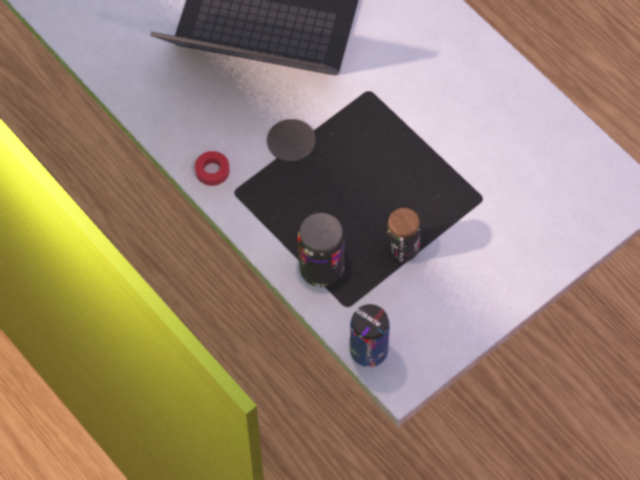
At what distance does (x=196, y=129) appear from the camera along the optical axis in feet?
11.629

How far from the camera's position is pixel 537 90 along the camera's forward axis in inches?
140.94

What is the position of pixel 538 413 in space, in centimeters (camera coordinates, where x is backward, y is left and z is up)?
(-401.4, -47.1, -37.4)

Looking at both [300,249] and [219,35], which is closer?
[300,249]

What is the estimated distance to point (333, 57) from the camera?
3.605m

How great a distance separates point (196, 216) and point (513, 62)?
960mm

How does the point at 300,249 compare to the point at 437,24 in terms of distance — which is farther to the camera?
the point at 437,24

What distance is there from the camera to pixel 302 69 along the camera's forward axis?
11.824ft

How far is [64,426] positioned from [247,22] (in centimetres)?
99.1

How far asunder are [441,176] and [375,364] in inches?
16.22

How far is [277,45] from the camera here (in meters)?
3.617

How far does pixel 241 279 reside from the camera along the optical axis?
4.170 metres

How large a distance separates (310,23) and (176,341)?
1.073 metres

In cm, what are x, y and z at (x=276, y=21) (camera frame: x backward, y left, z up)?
(-364.4, 8.5, 42.8)

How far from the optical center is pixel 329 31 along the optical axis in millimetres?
3632

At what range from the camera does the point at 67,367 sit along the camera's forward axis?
3.699 m

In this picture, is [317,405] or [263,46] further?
[317,405]
